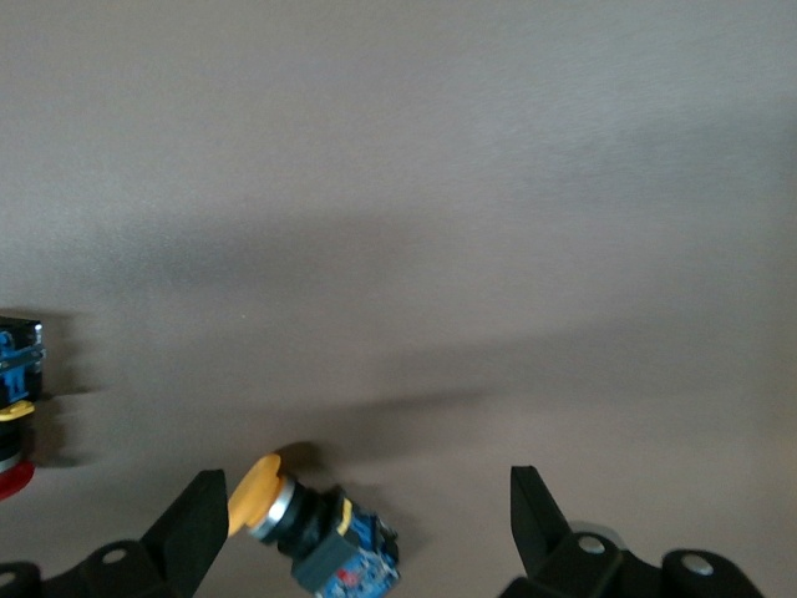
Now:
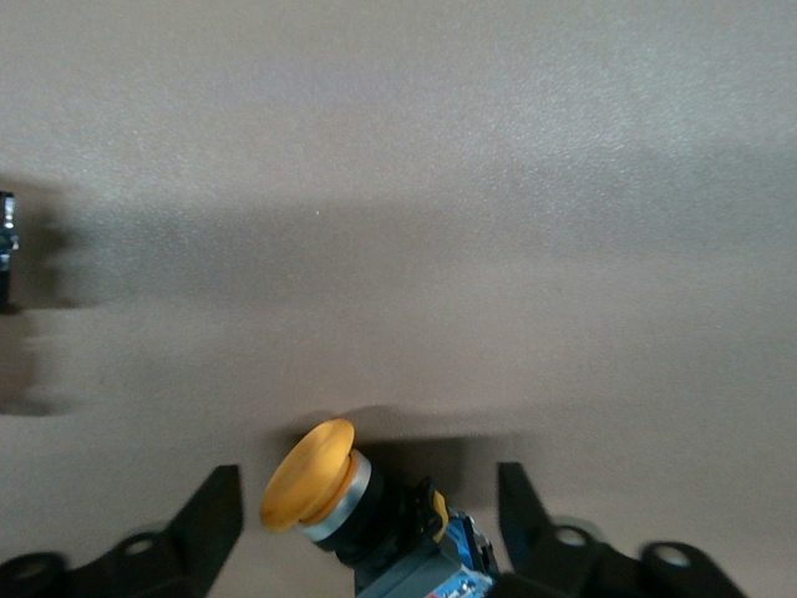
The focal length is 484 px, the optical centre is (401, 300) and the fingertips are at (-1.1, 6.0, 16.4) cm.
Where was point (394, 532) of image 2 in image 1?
[313, 529]
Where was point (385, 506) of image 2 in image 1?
[305, 512]
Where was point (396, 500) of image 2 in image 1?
[314, 506]
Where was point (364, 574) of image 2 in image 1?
[295, 561]
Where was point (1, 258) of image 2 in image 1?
[35, 364]
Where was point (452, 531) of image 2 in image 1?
[358, 526]
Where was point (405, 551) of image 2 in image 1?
[321, 542]
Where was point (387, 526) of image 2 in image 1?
[307, 525]
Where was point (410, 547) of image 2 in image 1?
[324, 539]
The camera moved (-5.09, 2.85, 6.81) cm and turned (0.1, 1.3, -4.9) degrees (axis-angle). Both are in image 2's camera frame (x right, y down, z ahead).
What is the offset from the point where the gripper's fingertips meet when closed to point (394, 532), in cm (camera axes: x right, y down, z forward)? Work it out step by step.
In image 1: (313, 529)
Lens distortion: small
With the camera's turn undone = (313, 529) rotated by (-0.1, -1.3, 4.9) degrees = (282, 522)
Disparity in x = 282 - 394 = -112 px
Pixels from centre = 282 - 401 = -119 px
Depth = (focal length × move right - pixels from centre × move ahead) / disparity = (484 × (-5.09) - (-119) × 6.81) / (-112) = (-2463.56 - (-810.39)) / (-112) = -1653.17 / (-112) = 14.8 cm
Right of the camera = (x - centre x) × depth / focal length = (394 - 401) × 14.8 / 484 = -0.2 cm
Down from the camera = (y - centre y) × depth / focal length = (532 - 300) × 14.8 / 484 = 7.1 cm
From the fingertips = (right, down, depth) - fingertips = (-0.2, 7.1, 14.8) - (-1.1, 6.0, 16.4) = (0.9, 1.1, -1.6) cm
Between the fingers? yes
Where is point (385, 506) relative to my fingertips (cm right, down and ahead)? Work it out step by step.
In image 1: (305, 512)
Lens distortion: small
With the camera's turn undone = (305, 512) rotated by (-0.1, -1.3, 4.9) degrees = (276, 505)
Disparity in x = 276 - 385 = -109 px
Pixels from centre = 276 - 401 = -125 px
Depth = (focal length × move right - pixels from centre × move ahead) / disparity = (484 × (-5.09) - (-125) × 6.81) / (-109) = (-2463.56 - (-851.25)) / (-109) = -1612.31 / (-109) = 14.8 cm
Right of the camera = (x - centre x) × depth / focal length = (385 - 401) × 14.8 / 484 = -0.5 cm
Down from the camera = (y - centre y) × depth / focal length = (506 - 300) × 14.8 / 484 = 6.3 cm
From the fingertips = (right, down, depth) - fingertips = (-0.5, 6.3, 14.8) - (-1.1, 6.0, 16.4) = (0.6, 0.3, -1.6) cm
Between the fingers? yes
